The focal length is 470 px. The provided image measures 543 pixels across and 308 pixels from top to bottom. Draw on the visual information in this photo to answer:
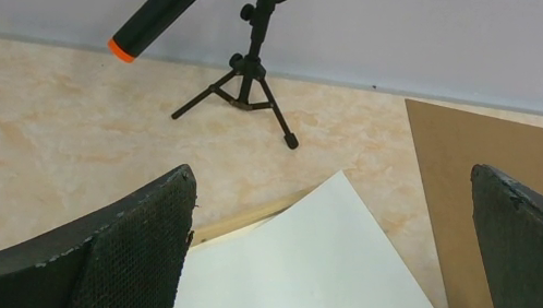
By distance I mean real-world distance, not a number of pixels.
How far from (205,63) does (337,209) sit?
301mm

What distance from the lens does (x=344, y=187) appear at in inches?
24.66

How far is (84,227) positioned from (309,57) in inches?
26.42

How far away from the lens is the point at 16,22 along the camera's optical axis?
0.673 metres

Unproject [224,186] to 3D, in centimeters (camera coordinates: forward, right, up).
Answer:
(59.3, -5.6, -3.8)

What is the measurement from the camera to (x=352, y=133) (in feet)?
2.288

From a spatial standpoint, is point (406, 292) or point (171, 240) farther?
point (406, 292)

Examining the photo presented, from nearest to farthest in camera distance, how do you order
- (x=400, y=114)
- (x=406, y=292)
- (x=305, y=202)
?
(x=406, y=292)
(x=305, y=202)
(x=400, y=114)

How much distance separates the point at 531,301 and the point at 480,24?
2.324 feet

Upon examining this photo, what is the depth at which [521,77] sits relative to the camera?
2.620 ft

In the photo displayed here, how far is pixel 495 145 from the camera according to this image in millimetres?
753

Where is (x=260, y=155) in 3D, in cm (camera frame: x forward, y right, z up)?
(63.4, -1.3, -0.1)

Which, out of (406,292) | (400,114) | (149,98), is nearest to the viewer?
(406,292)

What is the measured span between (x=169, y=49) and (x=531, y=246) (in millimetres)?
669

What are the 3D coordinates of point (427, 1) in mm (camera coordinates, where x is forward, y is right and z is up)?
(669, 234, 228)

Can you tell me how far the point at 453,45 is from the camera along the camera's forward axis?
736 millimetres

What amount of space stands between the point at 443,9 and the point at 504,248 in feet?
2.134

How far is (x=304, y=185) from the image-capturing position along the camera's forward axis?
61.9cm

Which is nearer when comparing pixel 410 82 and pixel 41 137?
pixel 41 137

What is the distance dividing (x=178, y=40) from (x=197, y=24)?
4.1 centimetres

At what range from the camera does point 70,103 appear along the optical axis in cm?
62.1

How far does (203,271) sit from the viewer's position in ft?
1.707
